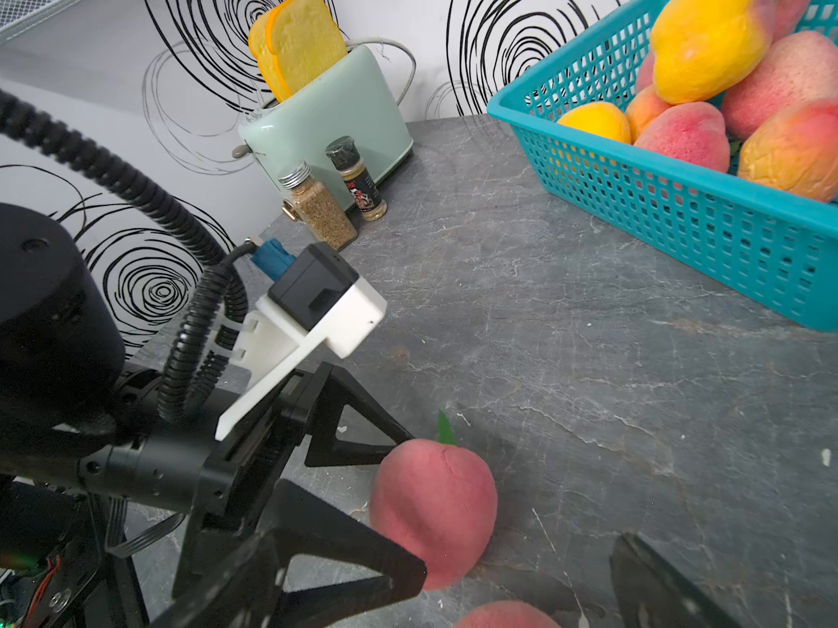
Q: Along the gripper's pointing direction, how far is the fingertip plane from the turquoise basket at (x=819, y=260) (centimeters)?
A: 10.6 cm
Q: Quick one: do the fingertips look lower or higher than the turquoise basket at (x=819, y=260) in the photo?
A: Lower
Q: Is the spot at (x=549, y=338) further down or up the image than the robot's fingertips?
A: Up
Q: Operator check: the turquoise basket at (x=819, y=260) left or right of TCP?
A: Right
